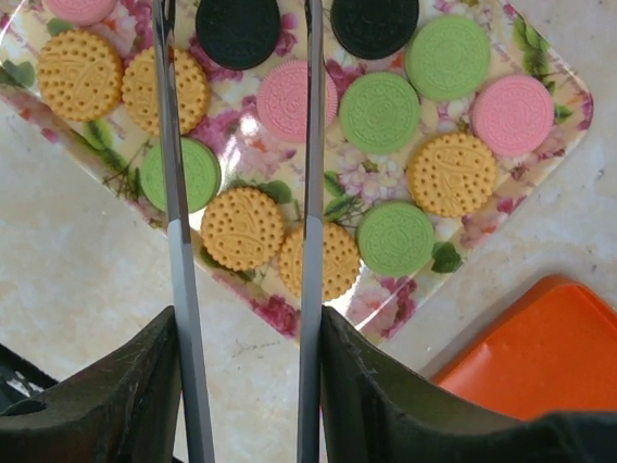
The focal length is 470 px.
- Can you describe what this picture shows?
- A gripper with two long metal fingers is held over a flowery square surface covered with round cookies in pink, green, black and golden brown, with an orange object off to one side.
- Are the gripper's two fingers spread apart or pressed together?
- Spread apart
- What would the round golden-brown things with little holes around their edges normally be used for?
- They look like biscuits, which are normally eaten as a snack.
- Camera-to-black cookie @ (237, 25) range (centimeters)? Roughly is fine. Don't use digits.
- Twenty-five centimetres.
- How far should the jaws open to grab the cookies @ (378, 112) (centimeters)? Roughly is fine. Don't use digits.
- Four centimetres.
